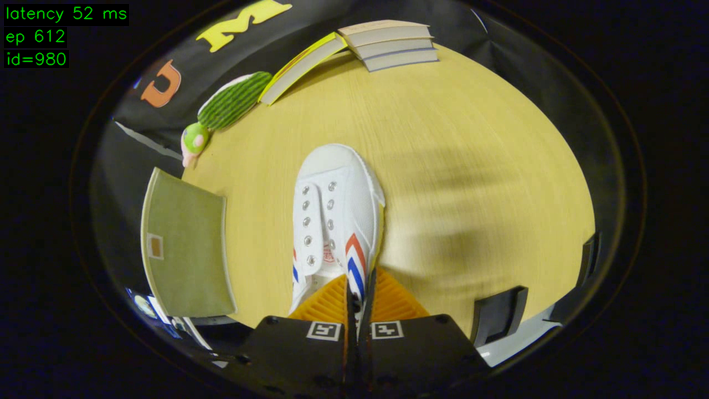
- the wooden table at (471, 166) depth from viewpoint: 0.170 m
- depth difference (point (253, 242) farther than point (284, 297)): 0.043 m
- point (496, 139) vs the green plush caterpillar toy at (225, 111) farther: the green plush caterpillar toy at (225, 111)
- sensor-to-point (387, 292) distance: 0.107 m
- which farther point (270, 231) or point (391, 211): point (270, 231)
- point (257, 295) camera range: 0.196 m
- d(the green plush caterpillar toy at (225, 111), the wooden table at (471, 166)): 0.613 m
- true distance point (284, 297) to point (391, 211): 0.185 m
